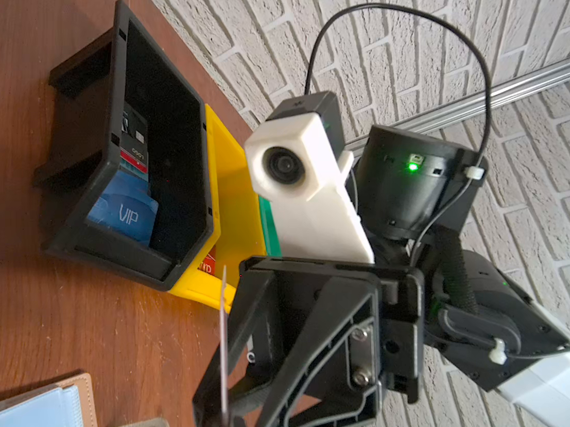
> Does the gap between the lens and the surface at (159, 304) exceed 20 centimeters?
yes
